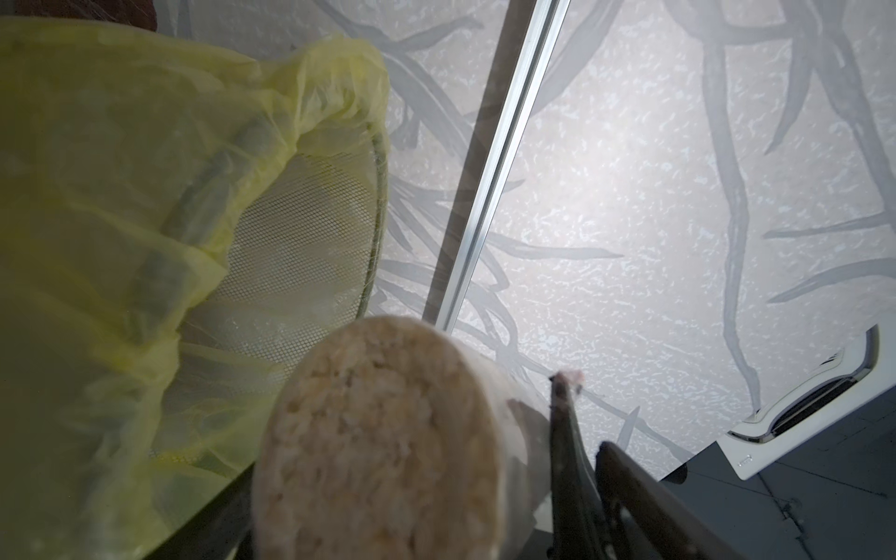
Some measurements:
* **the yellow bag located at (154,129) distance from fingertips:** 110 millimetres
